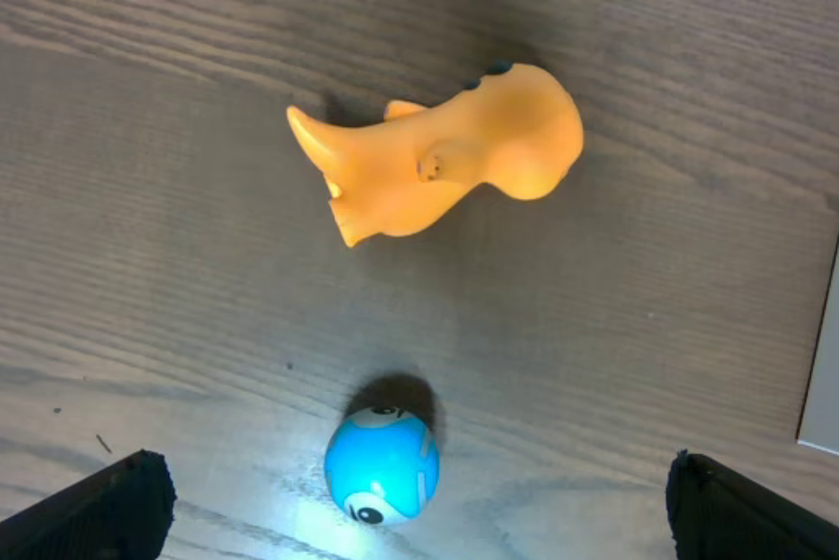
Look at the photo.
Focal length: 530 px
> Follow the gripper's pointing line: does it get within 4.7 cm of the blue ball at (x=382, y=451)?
No.
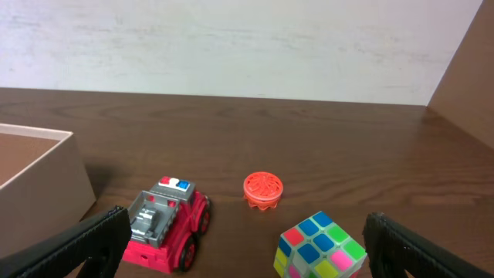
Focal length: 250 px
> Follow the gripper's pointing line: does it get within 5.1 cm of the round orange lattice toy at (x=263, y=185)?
No.
